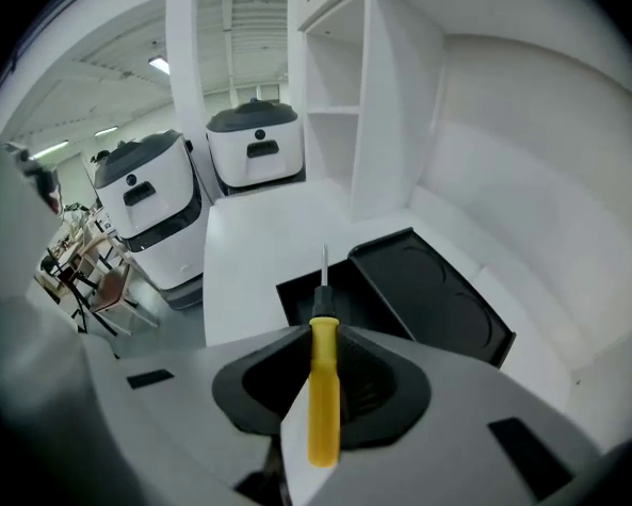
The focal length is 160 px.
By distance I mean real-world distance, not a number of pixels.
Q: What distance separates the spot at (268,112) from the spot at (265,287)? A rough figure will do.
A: 0.83 meters
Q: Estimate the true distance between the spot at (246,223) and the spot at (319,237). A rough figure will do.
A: 0.20 meters
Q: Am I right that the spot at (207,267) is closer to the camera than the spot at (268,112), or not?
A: yep
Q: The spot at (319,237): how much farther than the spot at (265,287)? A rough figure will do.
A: 0.08 meters
